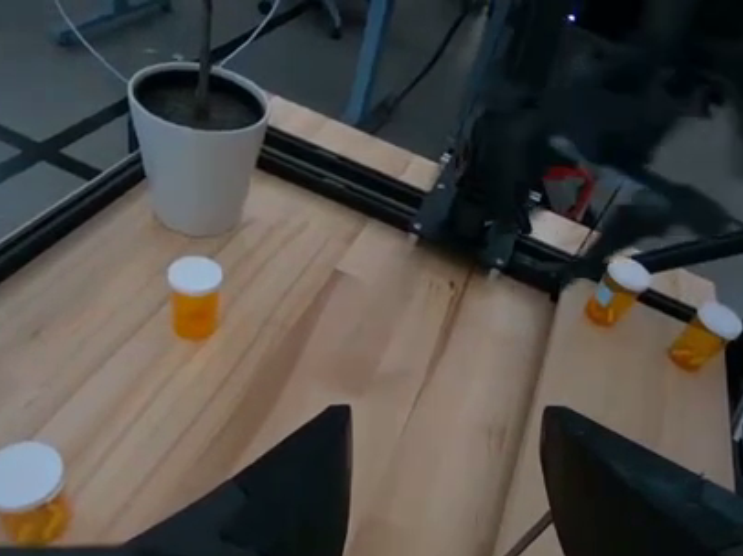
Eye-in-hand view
What's the distance from the claw tips to the white cap at (21, 476)? Report lengths in centimetres.
35.8cm
